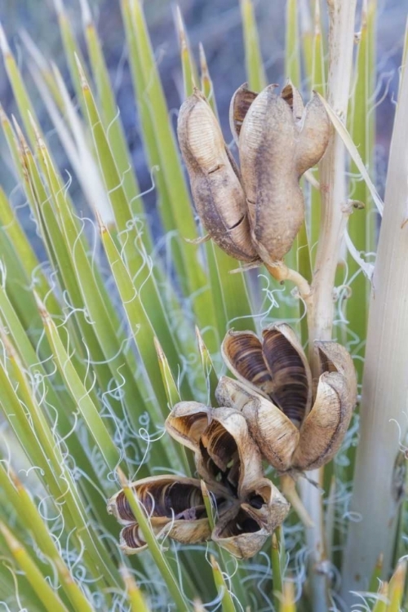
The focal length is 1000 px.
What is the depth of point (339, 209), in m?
0.30
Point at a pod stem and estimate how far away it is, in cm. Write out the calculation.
Pixel: (292, 277)
Opposite edges: (265, 263), (311, 295)
Size in pixels = sqrt((311 - 265)**2 + (295 - 263)**2) = 56 px
Actual size ~ 1.7 cm
Distance = focal length * actual size / size in pixels = 1000 * 1.7 / 56 = 30.4 cm
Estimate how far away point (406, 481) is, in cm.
35.2
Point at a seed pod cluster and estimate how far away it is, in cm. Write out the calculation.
Pixel: (247, 439)
Opposite edges: (137, 552), (335, 343)
Size in pixels = sqrt((335 - 137)**2 + (552 - 343)**2) = 288 px
Actual size ~ 8.7 cm
Distance = focal length * actual size / size in pixels = 1000 * 8.7 / 288 = 30.2 cm
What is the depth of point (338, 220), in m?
0.30
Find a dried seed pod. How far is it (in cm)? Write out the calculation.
Pixel: (278, 166)
Opposite edges: (268, 263), (288, 84)
Size in pixels = sqrt((288 - 268)**2 + (263 - 84)**2) = 180 px
Actual size ~ 5.0 cm
Distance = focal length * actual size / size in pixels = 1000 * 5.0 / 180 = 27.8 cm
